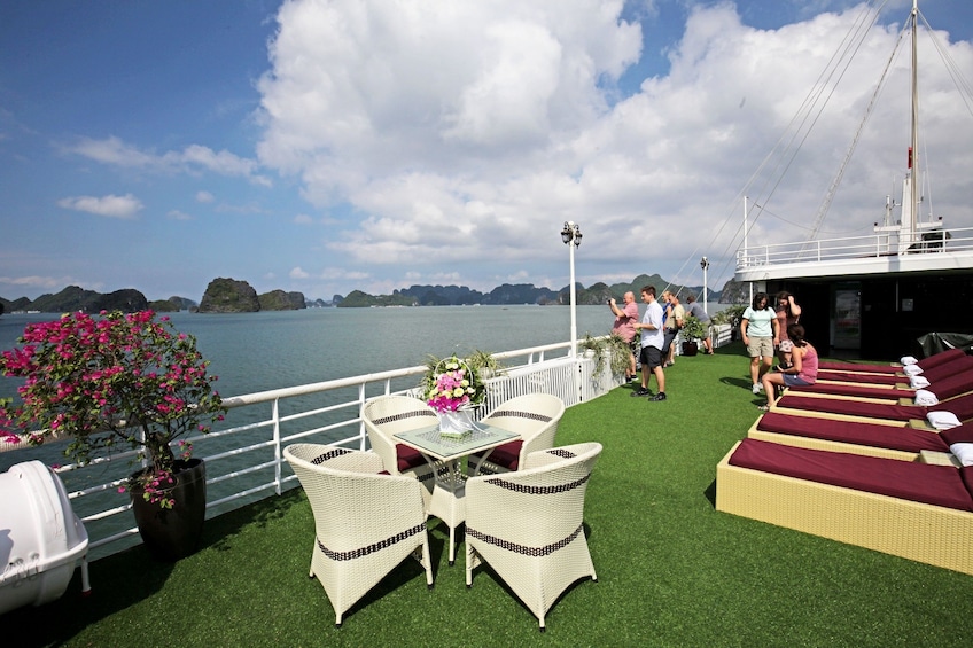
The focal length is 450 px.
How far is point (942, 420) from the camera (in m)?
4.320
